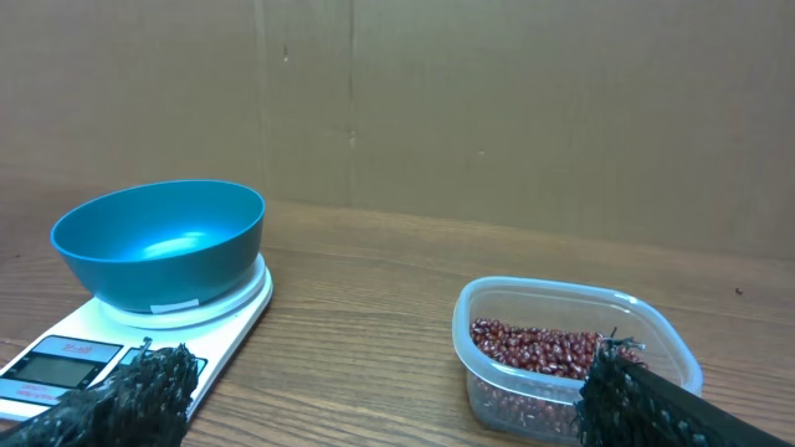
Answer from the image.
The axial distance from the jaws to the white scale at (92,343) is 0.18 m.
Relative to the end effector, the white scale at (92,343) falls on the left.
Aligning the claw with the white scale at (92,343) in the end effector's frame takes 0.24 m to the left and 0.15 m down.
